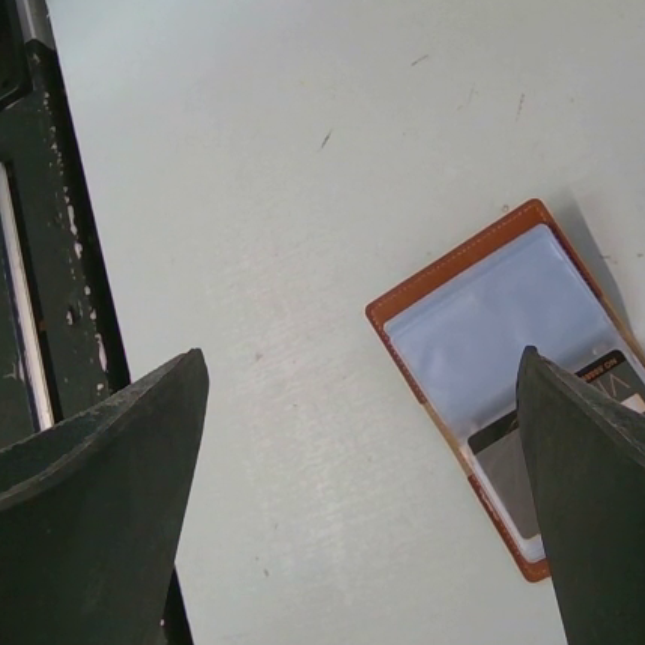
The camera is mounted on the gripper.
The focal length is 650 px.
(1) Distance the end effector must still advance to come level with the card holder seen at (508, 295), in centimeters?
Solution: 11.8
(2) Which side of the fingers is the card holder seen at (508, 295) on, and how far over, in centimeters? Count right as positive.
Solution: +7.1
